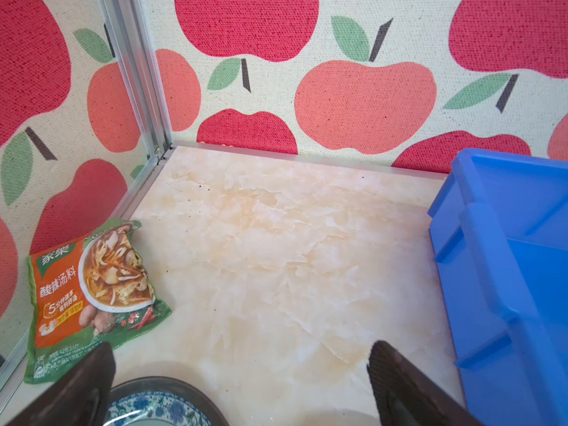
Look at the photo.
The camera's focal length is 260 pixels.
The scene depth at the spot at (545, 113) is 39.2 centimeters.
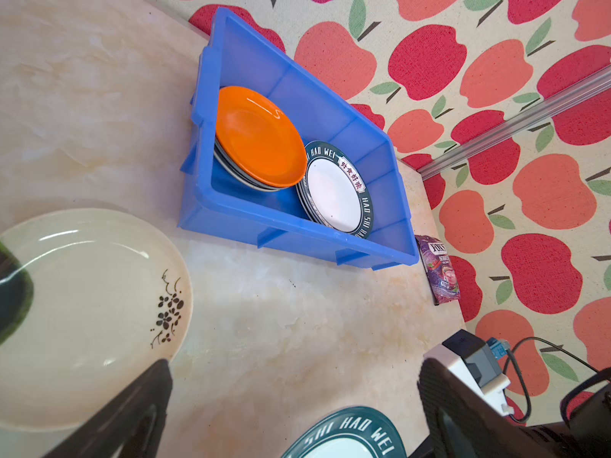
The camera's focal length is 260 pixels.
The scene depth at the spot at (186, 322) is 23.7 centimeters.
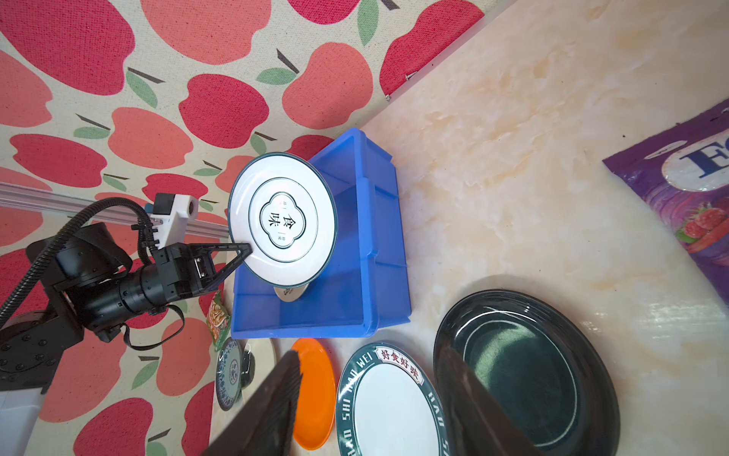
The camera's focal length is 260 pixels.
The scene depth at the spot at (309, 41) is 39.2 centimeters.
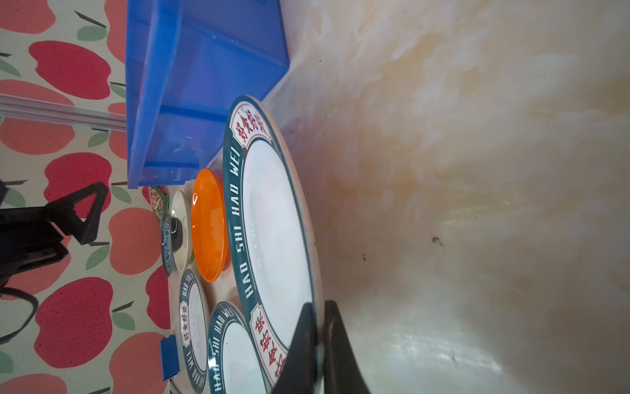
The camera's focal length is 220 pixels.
The scene depth at the spot at (216, 257) is 31.5 centimeters.
